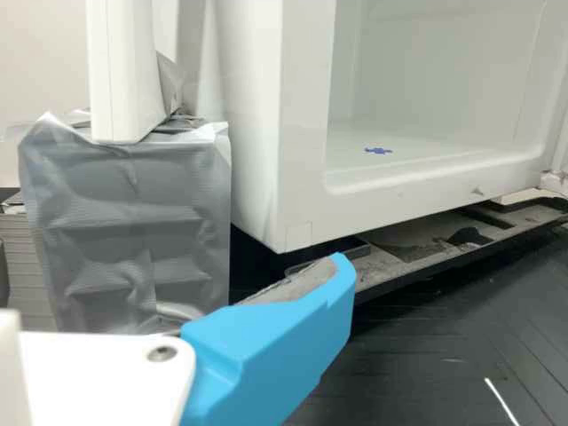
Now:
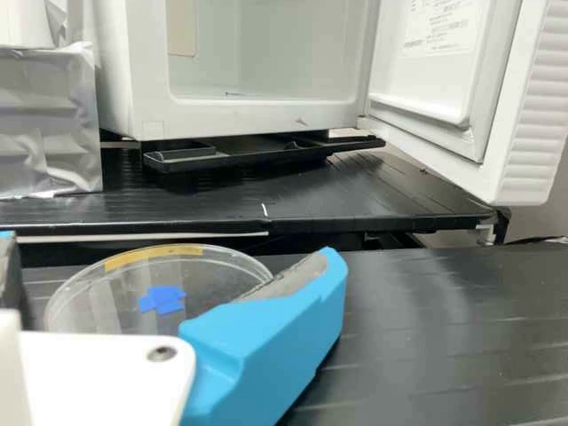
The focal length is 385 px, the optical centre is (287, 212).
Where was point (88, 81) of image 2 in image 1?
[221, 181]
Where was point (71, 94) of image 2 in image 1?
[195, 201]
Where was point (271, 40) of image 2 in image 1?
[405, 66]
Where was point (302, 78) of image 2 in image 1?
[452, 117]
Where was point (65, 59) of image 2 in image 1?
[190, 153]
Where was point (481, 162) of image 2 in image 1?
out of view
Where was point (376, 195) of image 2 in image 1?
out of view
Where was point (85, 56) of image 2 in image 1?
[219, 147]
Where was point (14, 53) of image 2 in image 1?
[118, 150]
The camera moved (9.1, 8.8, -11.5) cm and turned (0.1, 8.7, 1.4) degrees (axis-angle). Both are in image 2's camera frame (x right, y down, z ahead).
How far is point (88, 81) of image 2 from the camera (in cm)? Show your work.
Match in image 1: (221, 181)
Lens distortion: small
Without the rotation = (221, 181) rotated by (-0.1, -8.7, -1.4) degrees = (158, 183)
Shift in y = 183 − 81 = 102 px
Pixels from centre = 183 − 212 = -29 px
Depth = (focal length × move down − pixels from centre × move ahead) / shift = (385 × 8.8 − (-29) × (-11.5)) / 102 = (3388 − 333.5) / 102 = 3054.5 / 102 = 29.9 cm
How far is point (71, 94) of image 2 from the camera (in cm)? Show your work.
Match in image 1: (195, 201)
Lens distortion: small
Without the rotation = (195, 201) rotated by (-0.1, -8.7, -1.4) degrees = (130, 204)
Shift in y = 204 − 94 = 110 px
Pixels from centre = 204 − 212 = -8 px
Depth = (focal length × move down − pixels from centre × move ahead) / shift = (385 × 8.8 − (-8) × (-11.5)) / 110 = (3388 − 92) / 110 = 3296 / 110 = 30.0 cm
